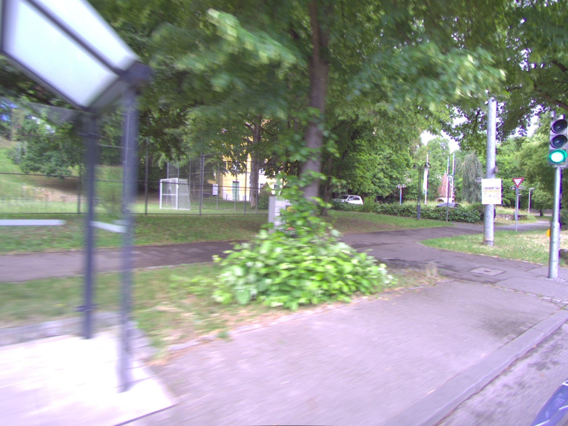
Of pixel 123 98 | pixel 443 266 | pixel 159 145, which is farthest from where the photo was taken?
pixel 159 145

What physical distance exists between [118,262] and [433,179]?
66880 millimetres

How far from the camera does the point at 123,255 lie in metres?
7.91

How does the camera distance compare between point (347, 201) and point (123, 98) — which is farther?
point (347, 201)

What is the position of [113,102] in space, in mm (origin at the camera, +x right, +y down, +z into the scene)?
(-1481, -927, 3077)

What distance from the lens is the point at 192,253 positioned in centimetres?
852

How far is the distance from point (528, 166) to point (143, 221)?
2771 cm

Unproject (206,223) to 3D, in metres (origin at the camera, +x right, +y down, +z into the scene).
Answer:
(-2.77, 0.37, 12.71)

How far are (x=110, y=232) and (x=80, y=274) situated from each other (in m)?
4.41

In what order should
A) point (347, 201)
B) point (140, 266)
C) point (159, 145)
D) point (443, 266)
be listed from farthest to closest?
point (347, 201) > point (159, 145) > point (443, 266) > point (140, 266)

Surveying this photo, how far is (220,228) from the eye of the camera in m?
12.6

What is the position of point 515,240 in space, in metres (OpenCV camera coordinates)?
(8.61, 0.99, 12.93)

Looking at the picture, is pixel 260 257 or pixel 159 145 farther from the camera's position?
pixel 159 145

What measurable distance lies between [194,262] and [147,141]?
30.3ft

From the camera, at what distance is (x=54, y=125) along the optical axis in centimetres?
1195

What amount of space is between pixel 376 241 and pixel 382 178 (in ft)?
136

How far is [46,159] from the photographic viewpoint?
32.7m

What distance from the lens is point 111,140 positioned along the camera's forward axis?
1225cm

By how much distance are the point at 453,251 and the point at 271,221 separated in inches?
290

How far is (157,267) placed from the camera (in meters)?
6.81

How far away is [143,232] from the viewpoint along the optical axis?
421 inches

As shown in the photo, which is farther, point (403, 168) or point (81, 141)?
point (403, 168)

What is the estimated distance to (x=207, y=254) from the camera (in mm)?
8621
